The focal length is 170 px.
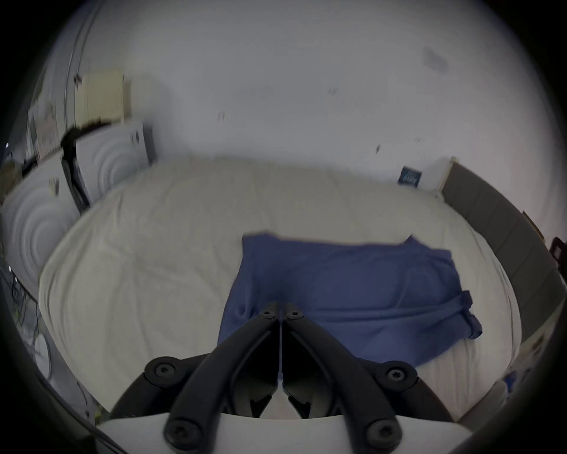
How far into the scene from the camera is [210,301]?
0.842ft

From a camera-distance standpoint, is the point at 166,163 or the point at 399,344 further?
the point at 166,163

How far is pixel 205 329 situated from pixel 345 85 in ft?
3.72

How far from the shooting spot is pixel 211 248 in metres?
0.35

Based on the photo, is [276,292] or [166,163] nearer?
[276,292]

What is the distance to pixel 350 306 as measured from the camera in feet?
0.90

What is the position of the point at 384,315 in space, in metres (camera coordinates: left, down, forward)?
(-0.193, 0.167, 0.257)

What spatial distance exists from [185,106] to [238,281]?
1166 millimetres

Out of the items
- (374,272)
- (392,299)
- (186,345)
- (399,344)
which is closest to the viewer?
(186,345)

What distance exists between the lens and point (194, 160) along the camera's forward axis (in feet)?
2.66

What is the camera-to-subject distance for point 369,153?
877 millimetres

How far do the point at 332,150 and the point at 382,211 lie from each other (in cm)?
53.8

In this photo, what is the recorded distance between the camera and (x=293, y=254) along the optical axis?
35.7 cm

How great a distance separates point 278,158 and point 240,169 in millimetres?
327

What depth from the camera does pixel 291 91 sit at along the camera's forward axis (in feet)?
2.37

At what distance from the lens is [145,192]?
51.4 cm

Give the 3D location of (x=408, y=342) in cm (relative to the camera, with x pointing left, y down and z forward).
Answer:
(-23.5, 21.6, 21.0)

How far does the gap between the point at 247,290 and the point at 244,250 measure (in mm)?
96

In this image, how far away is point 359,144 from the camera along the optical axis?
0.86 metres

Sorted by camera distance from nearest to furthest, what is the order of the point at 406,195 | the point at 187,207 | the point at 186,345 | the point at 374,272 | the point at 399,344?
the point at 186,345 < the point at 399,344 < the point at 374,272 < the point at 187,207 < the point at 406,195

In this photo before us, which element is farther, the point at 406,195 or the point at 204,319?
the point at 406,195

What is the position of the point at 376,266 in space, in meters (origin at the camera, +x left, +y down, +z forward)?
(-0.214, 0.090, 0.346)

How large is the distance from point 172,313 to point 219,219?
10.36 inches
